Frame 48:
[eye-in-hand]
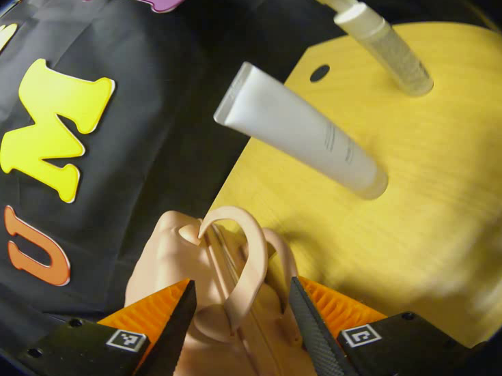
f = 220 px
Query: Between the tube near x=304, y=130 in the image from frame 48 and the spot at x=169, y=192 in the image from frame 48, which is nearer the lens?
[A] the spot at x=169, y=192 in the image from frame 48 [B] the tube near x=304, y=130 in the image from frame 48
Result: B
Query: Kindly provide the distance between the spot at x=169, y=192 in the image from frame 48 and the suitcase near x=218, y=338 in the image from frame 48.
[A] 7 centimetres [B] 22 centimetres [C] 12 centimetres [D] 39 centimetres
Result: D
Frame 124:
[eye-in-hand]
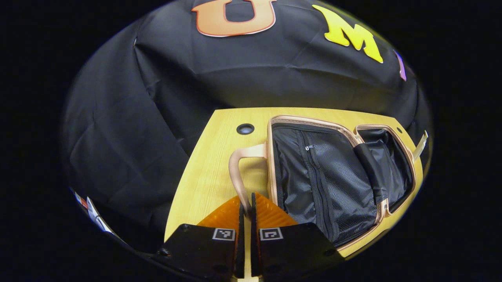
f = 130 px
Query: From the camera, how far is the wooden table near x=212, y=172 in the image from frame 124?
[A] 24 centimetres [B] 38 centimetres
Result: A
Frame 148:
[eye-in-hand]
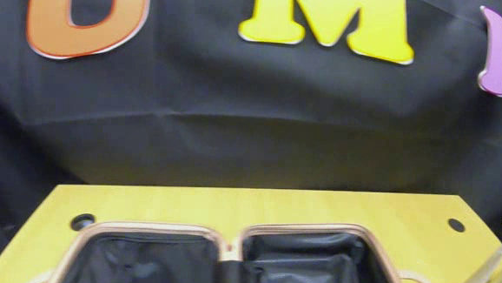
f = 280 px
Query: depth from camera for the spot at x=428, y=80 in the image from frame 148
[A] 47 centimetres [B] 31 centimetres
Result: A
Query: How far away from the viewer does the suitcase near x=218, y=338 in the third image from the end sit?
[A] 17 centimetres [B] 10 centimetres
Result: B
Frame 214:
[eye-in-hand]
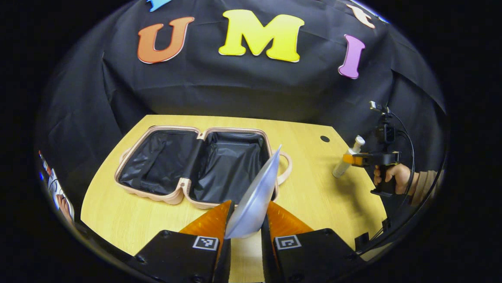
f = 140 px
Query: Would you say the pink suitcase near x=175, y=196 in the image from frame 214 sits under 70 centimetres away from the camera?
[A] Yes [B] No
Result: A
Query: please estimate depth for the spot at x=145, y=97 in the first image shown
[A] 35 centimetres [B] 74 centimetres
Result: A
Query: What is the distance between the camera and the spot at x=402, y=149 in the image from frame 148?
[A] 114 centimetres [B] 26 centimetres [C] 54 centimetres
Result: C
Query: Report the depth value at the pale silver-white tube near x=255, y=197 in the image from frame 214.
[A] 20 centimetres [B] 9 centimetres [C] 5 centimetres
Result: B
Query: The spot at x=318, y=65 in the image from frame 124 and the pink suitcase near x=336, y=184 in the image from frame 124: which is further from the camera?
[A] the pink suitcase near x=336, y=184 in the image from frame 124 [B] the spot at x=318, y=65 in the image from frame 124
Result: B
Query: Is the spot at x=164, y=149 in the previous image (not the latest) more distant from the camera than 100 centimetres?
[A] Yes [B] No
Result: B
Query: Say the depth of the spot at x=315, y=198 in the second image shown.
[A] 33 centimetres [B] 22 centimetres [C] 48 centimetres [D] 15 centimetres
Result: D
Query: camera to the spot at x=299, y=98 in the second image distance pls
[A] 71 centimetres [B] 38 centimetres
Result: B
